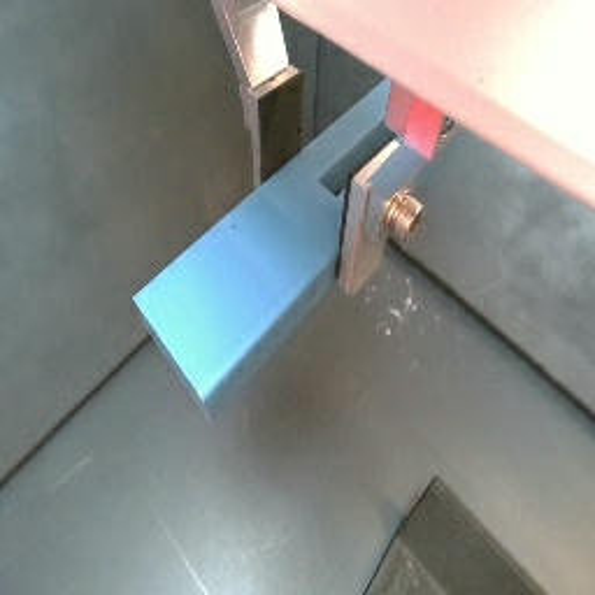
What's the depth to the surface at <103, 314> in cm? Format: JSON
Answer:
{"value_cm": 26.8}
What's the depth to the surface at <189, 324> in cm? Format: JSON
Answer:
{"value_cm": 12.3}
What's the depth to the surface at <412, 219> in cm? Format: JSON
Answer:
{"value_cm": 11.6}
